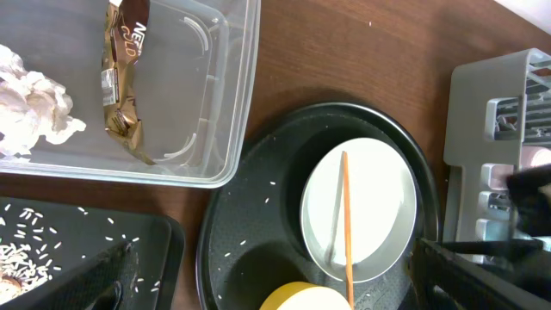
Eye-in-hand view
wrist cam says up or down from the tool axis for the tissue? Up
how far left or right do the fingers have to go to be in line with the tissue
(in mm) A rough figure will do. Left: 181 mm
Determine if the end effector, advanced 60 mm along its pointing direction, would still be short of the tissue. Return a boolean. True
